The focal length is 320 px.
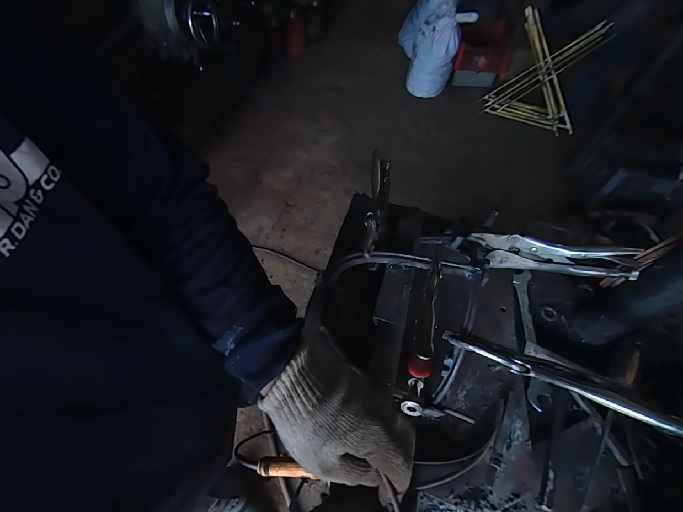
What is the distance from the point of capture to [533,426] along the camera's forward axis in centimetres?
38.8

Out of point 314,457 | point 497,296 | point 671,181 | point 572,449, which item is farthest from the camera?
point 671,181

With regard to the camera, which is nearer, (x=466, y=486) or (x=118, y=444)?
(x=118, y=444)

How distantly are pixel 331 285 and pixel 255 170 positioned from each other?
1.489m

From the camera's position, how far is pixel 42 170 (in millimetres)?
163

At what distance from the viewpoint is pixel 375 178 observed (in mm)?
399

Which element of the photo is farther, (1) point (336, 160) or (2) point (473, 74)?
(2) point (473, 74)

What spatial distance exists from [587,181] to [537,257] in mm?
1861

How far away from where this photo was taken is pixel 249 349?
254 mm

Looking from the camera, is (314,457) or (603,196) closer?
(314,457)

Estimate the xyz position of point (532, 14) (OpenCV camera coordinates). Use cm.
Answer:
(117.7, -149.0, 194.5)

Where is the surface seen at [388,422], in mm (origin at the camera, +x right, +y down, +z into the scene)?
(39, 136, 257)

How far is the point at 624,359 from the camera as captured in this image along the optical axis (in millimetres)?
411

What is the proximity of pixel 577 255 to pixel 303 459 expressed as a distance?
342mm

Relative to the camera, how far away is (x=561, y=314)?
47.0 centimetres

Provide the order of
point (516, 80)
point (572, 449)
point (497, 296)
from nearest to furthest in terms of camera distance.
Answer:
point (572, 449), point (497, 296), point (516, 80)

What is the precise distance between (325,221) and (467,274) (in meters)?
1.259

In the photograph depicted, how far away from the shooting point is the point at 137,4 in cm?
128.9

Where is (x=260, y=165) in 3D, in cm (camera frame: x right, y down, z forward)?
(-45.3, -50.5, 176.5)

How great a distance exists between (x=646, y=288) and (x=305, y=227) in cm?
134.6

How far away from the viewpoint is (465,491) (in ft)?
1.086

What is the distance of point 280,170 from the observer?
1745 millimetres

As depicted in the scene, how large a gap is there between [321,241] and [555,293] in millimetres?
1123
